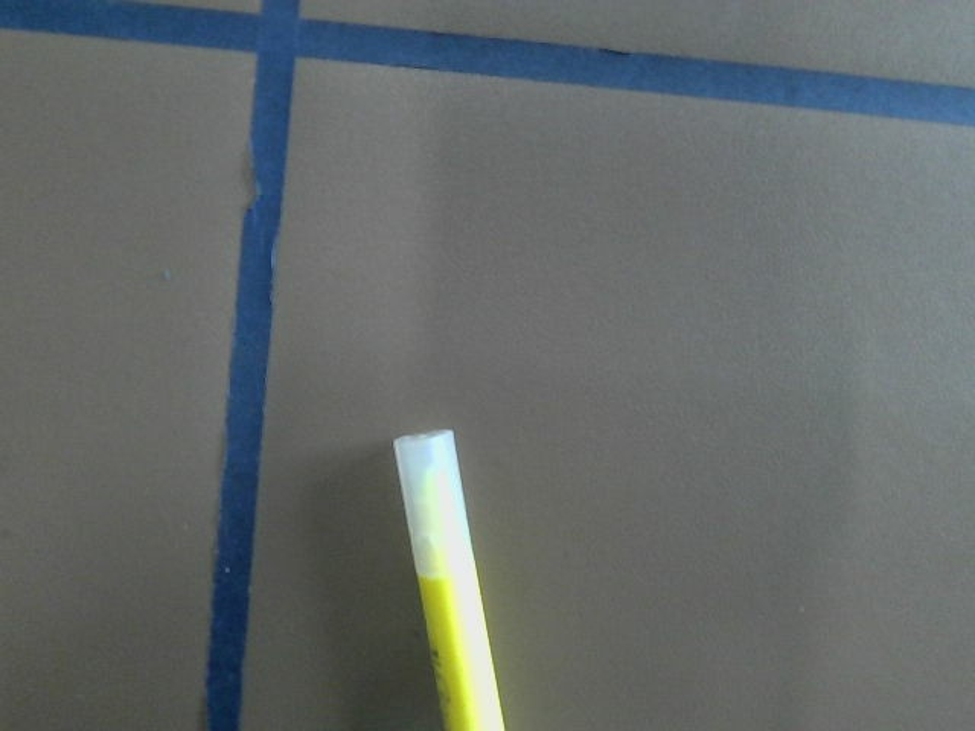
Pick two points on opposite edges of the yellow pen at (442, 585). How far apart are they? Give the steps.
Actual size ≈ 1.5 cm
Opposite edges: (419, 589), (478, 579)
Size in pixels = √((478 − 419)² + (589 − 579)²) = 60 px
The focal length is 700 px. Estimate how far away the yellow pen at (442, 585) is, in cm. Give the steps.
Distance = focal length × actual size / size in pixels = 700 × 1.5 / 60 = 17.5 cm
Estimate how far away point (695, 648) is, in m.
0.193
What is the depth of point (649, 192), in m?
0.190
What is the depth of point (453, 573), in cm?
17.8
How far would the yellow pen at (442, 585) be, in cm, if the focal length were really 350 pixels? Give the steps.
Distance = focal length × actual size / size in pixels = 350 × 1.5 / 60 = 8.8 cm
